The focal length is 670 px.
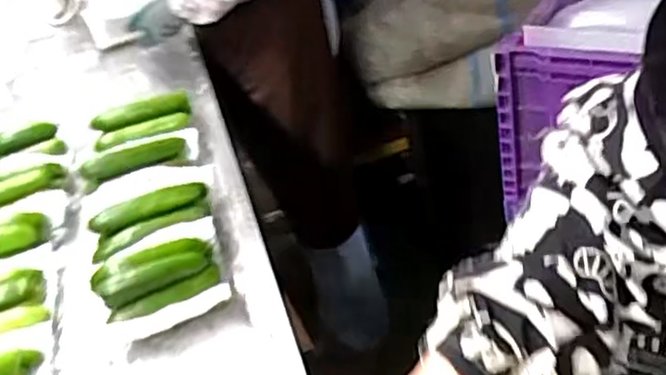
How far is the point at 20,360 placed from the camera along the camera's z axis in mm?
667

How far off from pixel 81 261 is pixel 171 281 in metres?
0.160

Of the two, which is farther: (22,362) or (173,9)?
(173,9)

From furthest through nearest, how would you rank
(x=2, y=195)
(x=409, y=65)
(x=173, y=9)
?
(x=409, y=65) → (x=173, y=9) → (x=2, y=195)

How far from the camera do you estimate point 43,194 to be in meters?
0.891

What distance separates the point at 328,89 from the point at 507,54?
785 millimetres

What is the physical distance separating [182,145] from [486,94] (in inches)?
30.02

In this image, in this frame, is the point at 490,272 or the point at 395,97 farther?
the point at 395,97

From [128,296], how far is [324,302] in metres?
0.920

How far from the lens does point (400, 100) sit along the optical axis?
4.796 ft

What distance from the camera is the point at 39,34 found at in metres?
1.441

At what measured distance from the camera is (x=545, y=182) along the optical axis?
0.408m

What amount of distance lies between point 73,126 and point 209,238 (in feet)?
1.829

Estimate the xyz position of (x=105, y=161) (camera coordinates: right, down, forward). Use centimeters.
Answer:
(-29.9, -3.5, 87.7)

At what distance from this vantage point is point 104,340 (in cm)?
68.9

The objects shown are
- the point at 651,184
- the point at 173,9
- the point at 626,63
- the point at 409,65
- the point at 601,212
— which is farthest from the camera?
the point at 409,65

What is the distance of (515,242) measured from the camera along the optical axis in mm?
386

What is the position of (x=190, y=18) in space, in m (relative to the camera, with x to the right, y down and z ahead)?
(-0.248, -0.294, 1.152)

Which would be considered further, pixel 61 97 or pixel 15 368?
pixel 61 97

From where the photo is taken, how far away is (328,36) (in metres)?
1.321

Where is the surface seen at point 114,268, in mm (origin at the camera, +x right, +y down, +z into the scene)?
(-237, 88, 724)

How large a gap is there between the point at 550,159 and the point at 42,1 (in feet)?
4.572

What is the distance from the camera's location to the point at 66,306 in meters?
0.747
